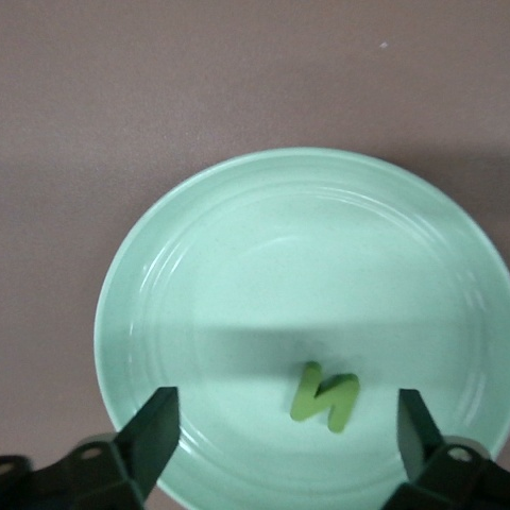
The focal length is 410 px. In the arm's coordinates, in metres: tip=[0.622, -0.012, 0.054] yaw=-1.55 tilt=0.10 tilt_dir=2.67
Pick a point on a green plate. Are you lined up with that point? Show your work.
Green plate: pixel (285, 259)
Where the gripper would land: (298, 362)
Error right in the picture ≈ -0.005 m
Error up in the picture ≈ 0.055 m
Picture right, in the arm's axes = (cos(yaw), sin(yaw)) = (cos(-1.55), sin(-1.55)) = (0.021, -1.000)
Picture up, in the arm's axes = (-sin(yaw), cos(yaw)) = (1.000, 0.021)
Move = error right × picture right + error up × picture up = -0.005 × (0.021, -1.000) + 0.055 × (1.000, 0.021) = (0.055, 0.006) m
Goal = tip + move = (0.622, -0.012) + (0.055, 0.006) = (0.677, -0.006) m
Distance to move = √(0.055² + 0.006²) = 0.055 m
Lined up (within 0.02 m)? 0.055 ≥ 0.02, so no
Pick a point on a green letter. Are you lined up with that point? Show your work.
Green letter: pixel (337, 393)
Where the gripper would land: (298, 362)
Error right in the picture ≈ 0.020 m
Error up in the picture ≈ -0.013 m
Picture right, in the arm's axes = (cos(yaw), sin(yaw)) = (cos(-1.55), sin(-1.55)) = (0.021, -1.000)
Picture up, in the arm's axes = (-sin(yaw), cos(yaw)) = (1.000, 0.021)
Move = error right × picture right + error up × picture up = 0.020 × (0.021, -1.000) + (-0.013) × (1.000, 0.021) = (-0.013, -0.020) m
Goal = tip + move = (0.622, -0.012) + (-0.013, -0.020) = (0.609, -0.032) m
Distance to move = √((-0.013)² + (-0.020)²) = 0.024 m
Lined up (within 0.02 m)? 0.024 ≥ 0.02, so no
